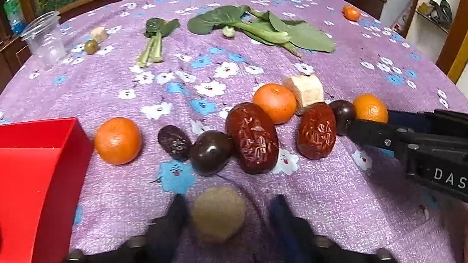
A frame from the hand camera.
Would a stick that only spans the distance from the camera to the dark brown oval fruit at pixel (251, 129) be long enough to touch the green olive from the camera?
no

Would the green olive be right of centre in a horizontally flipped copy of this image?
yes

If the image were wrongly displayed as its mirror image, which way would one look from the dark brown oval fruit at pixel (251, 129) to find the green olive, right or left?
right

For the green olive and the dark brown oval fruit at pixel (251, 129) to be equally far from the camera by moving only the dark brown oval fruit at pixel (251, 129), should the dark brown oval fruit at pixel (251, 129) go away from the camera or toward the camera?
away from the camera

In a NumPy image array indexed as img[row, col] with row 0 at the top, is the row index of the green olive smaller than that of the dark brown oval fruit at pixel (251, 129)?
yes

